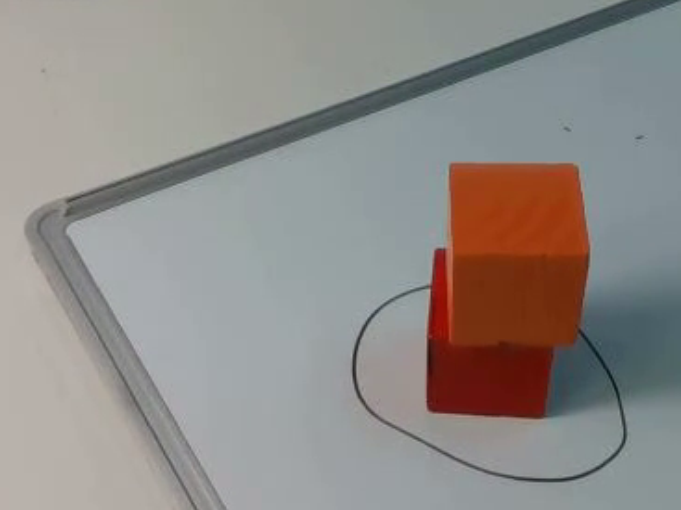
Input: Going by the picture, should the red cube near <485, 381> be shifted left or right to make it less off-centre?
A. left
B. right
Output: A. left
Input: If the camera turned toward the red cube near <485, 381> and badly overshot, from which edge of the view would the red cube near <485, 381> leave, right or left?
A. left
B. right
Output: A. left
